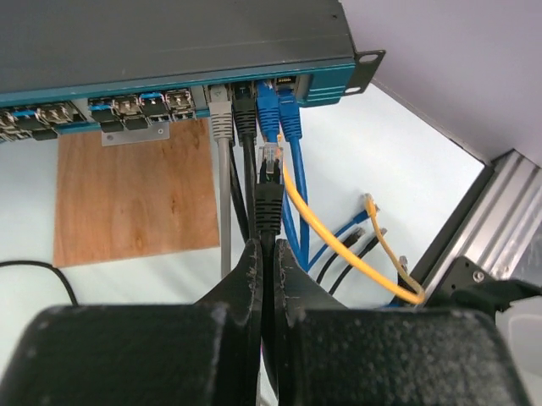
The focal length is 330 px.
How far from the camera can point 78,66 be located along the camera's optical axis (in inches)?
7.11

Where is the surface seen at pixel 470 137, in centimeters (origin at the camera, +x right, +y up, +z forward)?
(34.2, 11.9, 57.1)

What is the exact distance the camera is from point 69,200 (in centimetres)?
46.2

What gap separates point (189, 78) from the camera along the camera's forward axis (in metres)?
0.18

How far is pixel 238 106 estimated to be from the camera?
19.4 cm

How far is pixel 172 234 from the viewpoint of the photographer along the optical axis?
0.46 metres

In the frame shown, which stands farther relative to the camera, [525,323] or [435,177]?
[435,177]

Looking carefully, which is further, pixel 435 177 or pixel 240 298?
pixel 435 177

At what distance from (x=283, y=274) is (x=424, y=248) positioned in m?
0.45

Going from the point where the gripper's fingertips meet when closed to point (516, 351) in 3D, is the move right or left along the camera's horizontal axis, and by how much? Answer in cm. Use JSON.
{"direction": "right", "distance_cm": 20.0}

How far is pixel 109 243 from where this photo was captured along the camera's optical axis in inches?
17.72

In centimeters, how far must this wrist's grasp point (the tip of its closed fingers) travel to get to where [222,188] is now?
5.8

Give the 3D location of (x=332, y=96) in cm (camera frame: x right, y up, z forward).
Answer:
(4.0, 7.4, 22.3)

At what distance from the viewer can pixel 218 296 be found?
0.272 ft

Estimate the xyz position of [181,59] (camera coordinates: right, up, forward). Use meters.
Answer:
(-0.052, 0.083, 0.186)

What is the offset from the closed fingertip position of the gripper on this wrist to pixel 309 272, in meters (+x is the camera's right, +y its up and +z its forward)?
(0.051, -0.075, 0.309)

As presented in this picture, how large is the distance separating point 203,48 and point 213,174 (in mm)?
311

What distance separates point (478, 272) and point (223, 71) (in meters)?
0.46

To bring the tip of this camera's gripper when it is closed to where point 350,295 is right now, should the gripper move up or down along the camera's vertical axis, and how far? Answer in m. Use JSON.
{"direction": "down", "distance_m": 0.107}

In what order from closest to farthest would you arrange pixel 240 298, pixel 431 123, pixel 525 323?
1. pixel 240 298
2. pixel 525 323
3. pixel 431 123

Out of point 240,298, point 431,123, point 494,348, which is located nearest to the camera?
point 494,348

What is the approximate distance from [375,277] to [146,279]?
343 mm

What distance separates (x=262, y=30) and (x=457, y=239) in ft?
1.43

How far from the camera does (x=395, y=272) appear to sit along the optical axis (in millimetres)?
471

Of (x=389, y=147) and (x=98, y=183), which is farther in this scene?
(x=389, y=147)

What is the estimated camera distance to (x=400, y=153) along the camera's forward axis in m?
0.53

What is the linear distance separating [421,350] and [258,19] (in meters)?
0.21
